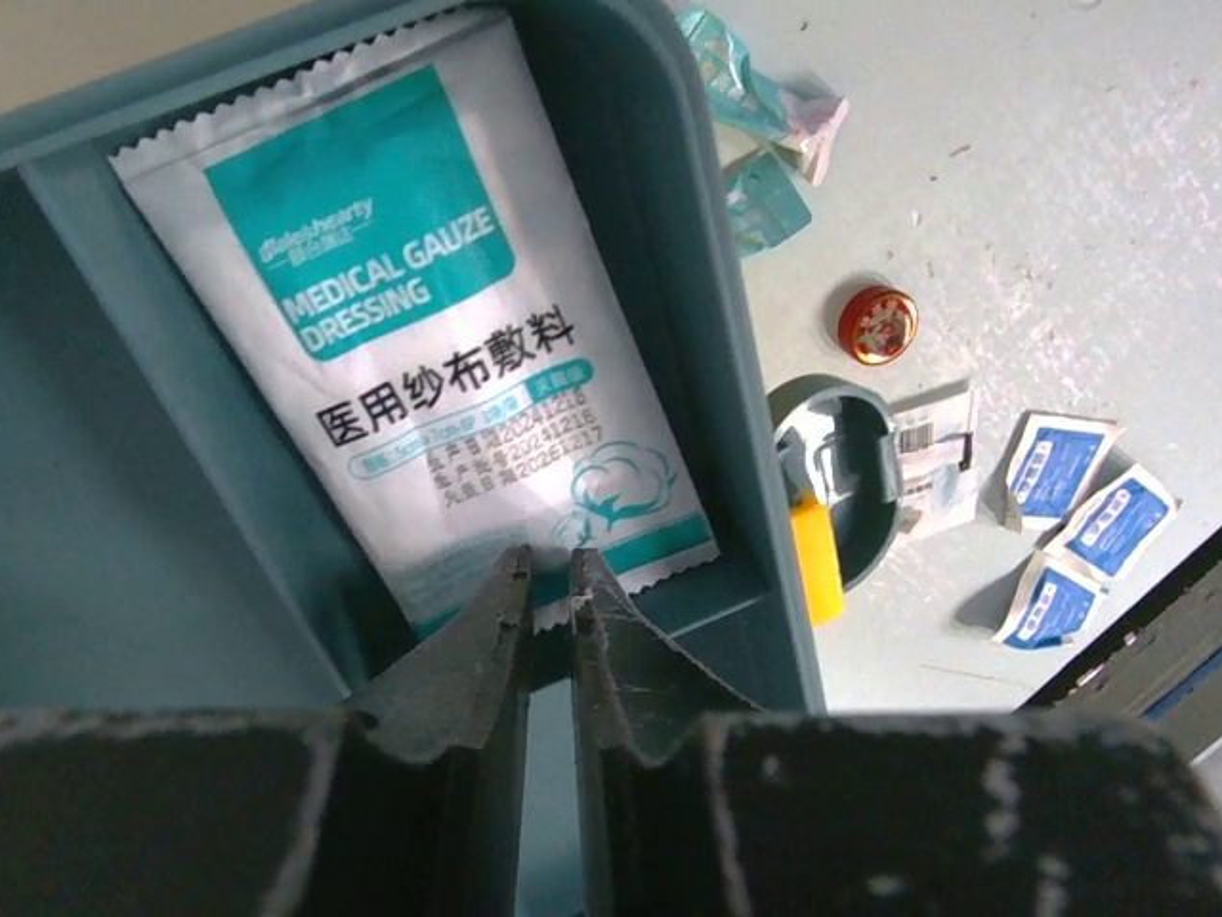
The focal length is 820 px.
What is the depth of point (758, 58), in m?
0.23
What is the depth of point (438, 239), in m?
0.12
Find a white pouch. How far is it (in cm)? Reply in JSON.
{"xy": [358, 201], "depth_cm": 11.6}
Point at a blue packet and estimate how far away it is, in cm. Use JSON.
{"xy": [768, 209], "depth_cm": 23.7}
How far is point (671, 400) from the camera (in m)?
0.14
